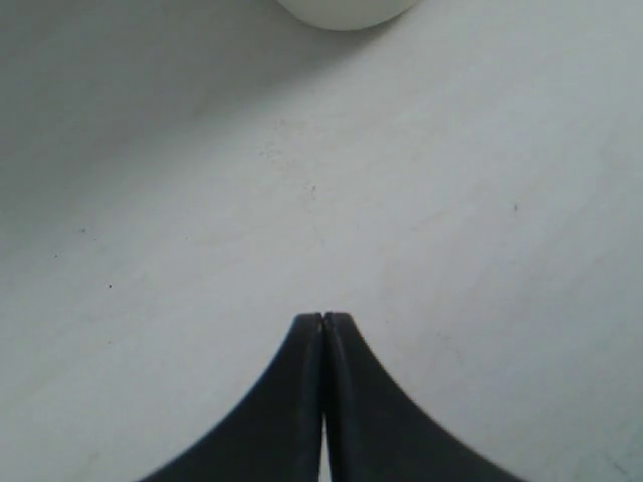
Question: Give me the depth of the spot at pixel x=46, y=336. Tell me briefly.
Answer: That's 244 mm.

Question: I'd like the distance from the camera to the spot at pixel x=276, y=140. Tell me briefly.
Answer: The spot at pixel x=276, y=140 sits about 234 mm away.

Question: Using depth, how far is the spot at pixel x=290, y=249 from the spot at pixel x=81, y=260? Tell me briefly.
Answer: Somewhere around 108 mm.

